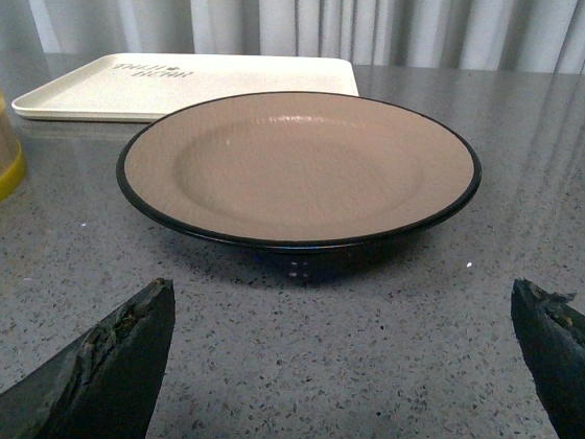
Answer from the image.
Find the distance between the tan plate near 277,171 and the camera. Tell me briefly.
=> The tan plate near 277,171 sits about 300 millimeters away.
How should I move, left or right, to get my gripper in line with the tan plate near 277,171? Tell me briefly.
=> From what I can see, left.
